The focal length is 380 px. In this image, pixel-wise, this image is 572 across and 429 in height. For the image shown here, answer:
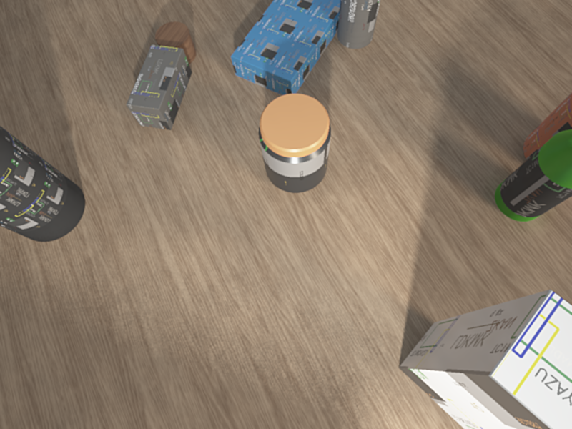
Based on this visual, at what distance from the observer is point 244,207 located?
479mm

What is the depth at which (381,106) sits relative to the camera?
0.524m

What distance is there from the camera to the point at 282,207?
47.6cm

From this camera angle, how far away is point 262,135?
398 mm

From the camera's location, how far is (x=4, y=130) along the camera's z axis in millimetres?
373

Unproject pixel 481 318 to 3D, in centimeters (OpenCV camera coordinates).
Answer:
(15.0, 8.0, 28.9)

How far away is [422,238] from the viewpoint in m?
0.454

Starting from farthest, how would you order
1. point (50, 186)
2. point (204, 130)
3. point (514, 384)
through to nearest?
point (204, 130) > point (50, 186) > point (514, 384)

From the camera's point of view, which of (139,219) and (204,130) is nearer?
(139,219)

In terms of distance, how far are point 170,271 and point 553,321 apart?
1.237 feet

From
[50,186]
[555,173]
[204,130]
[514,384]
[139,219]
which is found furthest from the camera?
[204,130]

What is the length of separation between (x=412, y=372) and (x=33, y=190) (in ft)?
1.410

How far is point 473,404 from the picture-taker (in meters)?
0.278

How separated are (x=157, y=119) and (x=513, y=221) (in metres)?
0.471

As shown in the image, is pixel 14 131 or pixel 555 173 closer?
pixel 555 173

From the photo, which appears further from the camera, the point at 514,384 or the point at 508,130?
the point at 508,130

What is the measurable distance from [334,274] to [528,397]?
25.4cm

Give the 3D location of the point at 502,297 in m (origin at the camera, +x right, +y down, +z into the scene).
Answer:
(0.244, 0.094, 0.425)

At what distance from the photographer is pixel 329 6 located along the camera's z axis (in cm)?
54.5

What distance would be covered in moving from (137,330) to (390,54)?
508mm

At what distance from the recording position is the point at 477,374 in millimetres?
220

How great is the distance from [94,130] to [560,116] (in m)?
0.586

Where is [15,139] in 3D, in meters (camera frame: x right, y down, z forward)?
(-0.277, -0.077, 0.385)
